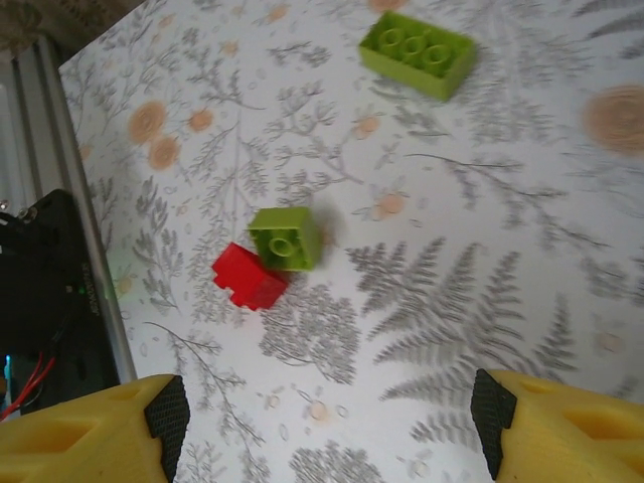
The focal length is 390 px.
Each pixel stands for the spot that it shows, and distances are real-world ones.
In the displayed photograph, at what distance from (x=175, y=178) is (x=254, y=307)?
0.432ft

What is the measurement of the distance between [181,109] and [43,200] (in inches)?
5.39

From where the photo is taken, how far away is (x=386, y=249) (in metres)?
0.224

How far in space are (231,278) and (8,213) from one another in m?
0.229

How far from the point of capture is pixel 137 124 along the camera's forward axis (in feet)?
1.069

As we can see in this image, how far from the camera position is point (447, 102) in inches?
9.43

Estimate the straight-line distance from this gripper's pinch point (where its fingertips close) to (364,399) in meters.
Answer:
0.121

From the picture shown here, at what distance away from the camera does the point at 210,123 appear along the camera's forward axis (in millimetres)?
298

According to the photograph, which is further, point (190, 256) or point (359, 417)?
point (190, 256)

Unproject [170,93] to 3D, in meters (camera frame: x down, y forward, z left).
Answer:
(-0.123, 0.324, 0.128)

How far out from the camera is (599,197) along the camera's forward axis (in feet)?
0.642

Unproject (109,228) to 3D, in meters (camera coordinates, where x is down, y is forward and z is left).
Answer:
(-0.009, 0.300, 0.166)

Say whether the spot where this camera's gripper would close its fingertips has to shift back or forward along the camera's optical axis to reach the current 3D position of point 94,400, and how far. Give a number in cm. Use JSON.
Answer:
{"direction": "back", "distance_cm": 1.8}

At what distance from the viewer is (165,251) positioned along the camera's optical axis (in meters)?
0.275

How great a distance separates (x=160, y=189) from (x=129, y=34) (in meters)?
0.184

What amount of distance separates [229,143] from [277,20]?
111 mm

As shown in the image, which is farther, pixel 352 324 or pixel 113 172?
pixel 113 172

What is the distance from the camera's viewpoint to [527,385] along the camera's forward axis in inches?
3.15

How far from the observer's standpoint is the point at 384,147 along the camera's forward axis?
0.799ft

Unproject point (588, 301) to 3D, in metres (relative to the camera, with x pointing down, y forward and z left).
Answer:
(0.028, 0.184, -0.125)

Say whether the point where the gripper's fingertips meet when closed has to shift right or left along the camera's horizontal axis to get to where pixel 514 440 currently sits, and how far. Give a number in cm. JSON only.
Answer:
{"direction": "right", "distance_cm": 3.6}

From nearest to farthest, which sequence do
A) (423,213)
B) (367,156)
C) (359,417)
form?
(359,417) < (423,213) < (367,156)

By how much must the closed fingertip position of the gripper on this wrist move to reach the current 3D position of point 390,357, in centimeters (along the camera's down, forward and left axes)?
(2.5, 11.2, -3.3)

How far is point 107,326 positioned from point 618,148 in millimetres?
327

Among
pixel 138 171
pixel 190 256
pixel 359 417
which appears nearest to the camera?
pixel 359 417

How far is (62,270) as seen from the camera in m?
0.275

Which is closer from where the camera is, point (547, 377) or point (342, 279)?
point (547, 377)
